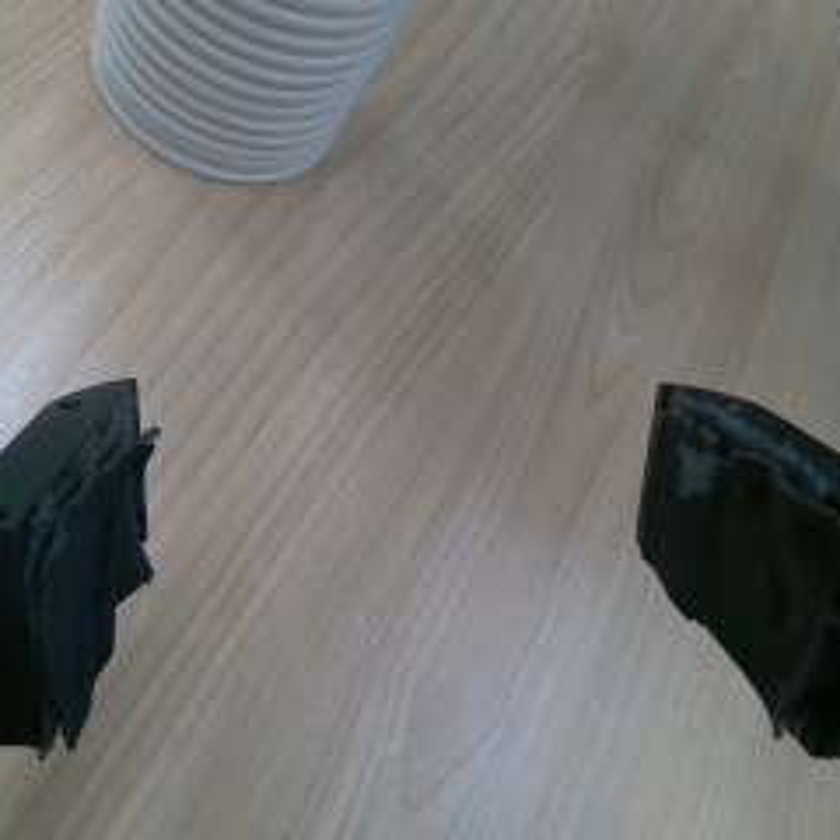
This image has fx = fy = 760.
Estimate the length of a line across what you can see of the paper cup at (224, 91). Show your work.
Physical size ≈ 6.7 cm
Edges: (103, 91), (362, 91)
Size in pixels = 362 - 103 = 259 px
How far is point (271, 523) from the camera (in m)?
0.176
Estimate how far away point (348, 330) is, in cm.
20.4
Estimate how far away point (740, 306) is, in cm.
27.1
